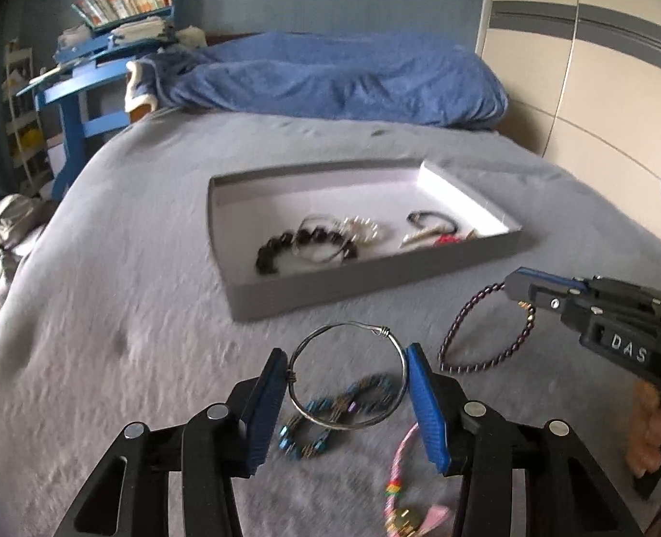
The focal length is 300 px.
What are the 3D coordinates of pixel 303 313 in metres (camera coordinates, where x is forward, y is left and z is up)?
(0.207, 0.019, -0.031)

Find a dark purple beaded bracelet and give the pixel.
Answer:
[478, 348]

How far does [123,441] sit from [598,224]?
71.0cm

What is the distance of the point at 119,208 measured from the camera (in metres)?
0.302

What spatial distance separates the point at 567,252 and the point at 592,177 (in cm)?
122.2

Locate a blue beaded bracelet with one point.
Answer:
(343, 408)

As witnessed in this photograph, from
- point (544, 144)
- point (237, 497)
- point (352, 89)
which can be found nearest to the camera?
point (237, 497)

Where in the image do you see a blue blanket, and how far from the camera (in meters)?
(338, 79), 0.851 meters

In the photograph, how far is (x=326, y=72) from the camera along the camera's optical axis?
840 mm

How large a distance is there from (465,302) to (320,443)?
0.530 feet

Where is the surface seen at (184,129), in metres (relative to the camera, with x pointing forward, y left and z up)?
(0.626, 0.373, 0.353)

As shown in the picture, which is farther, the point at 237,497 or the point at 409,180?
the point at 409,180

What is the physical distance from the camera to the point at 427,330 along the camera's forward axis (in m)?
0.200

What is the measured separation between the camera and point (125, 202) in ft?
1.038

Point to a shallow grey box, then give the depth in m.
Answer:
[362, 283], 0.215 m

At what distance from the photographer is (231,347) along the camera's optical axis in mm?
180

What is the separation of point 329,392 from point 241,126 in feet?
2.257

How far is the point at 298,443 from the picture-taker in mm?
135

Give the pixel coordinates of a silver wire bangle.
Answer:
[333,331]

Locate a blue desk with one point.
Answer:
[78, 98]

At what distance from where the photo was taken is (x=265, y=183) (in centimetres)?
33.2

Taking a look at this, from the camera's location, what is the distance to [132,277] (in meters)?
0.219

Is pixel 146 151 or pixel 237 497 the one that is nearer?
pixel 237 497
